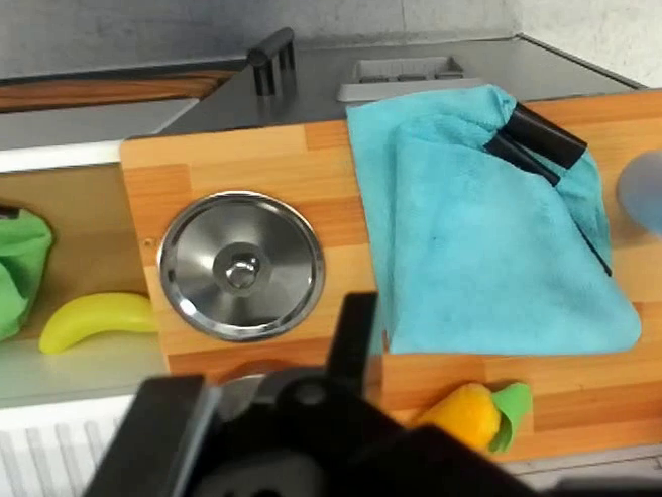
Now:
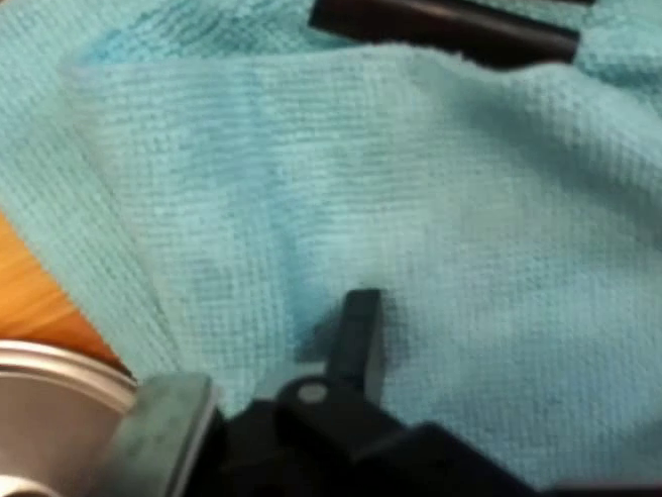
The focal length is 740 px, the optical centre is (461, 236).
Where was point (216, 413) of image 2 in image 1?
on the gripper
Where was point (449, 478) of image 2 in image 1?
on the gripper
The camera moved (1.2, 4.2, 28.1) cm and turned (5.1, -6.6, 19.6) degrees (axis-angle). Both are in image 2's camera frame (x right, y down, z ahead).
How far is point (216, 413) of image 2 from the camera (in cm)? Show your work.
Same point in image 1: it moves with the camera, so can't triangulate
Estimated depth ≈ 10.9 cm
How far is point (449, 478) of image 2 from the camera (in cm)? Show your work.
Same point in image 1: it moves with the camera, so can't triangulate
Estimated depth ≈ 8.8 cm
